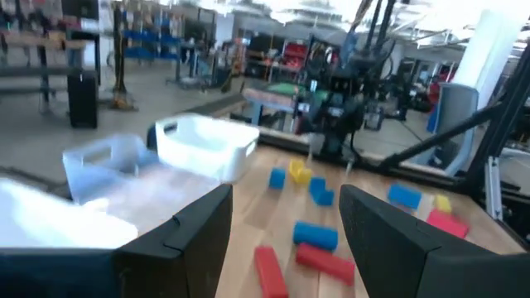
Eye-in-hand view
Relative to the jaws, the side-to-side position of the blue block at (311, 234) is 0.054m right.
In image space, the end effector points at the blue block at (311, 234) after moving down.
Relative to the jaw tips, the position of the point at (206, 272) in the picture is lower.
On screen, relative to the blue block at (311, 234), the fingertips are higher.
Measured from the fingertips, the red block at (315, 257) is 0.279m away.
